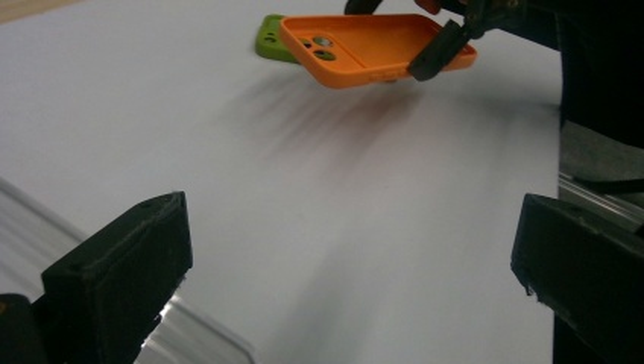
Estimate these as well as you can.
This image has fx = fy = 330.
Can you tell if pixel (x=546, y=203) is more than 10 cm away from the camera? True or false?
False.

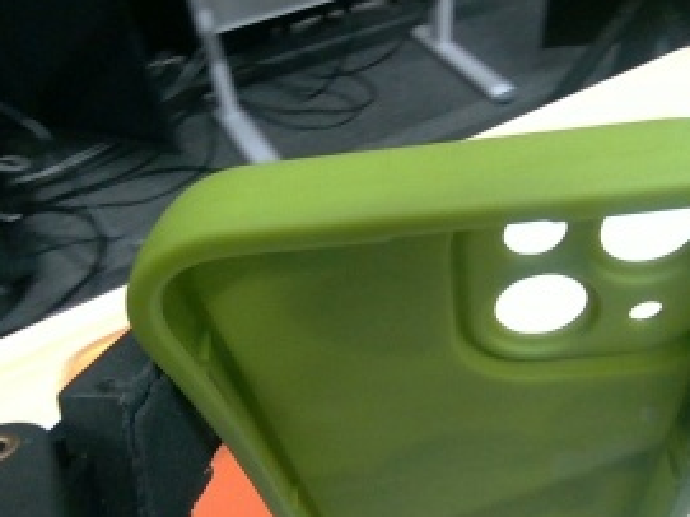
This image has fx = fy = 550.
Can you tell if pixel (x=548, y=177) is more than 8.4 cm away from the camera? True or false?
False.

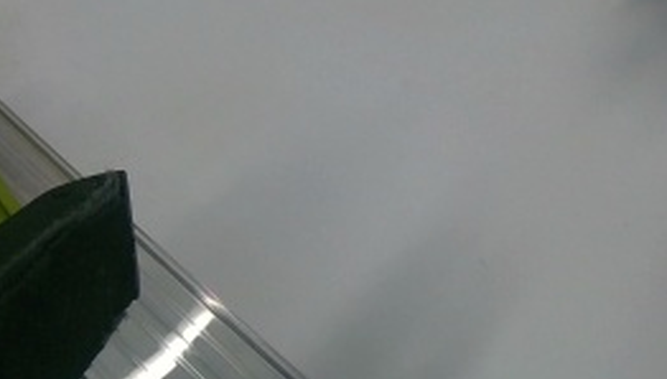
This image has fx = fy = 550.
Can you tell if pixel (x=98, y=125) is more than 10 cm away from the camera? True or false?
True.

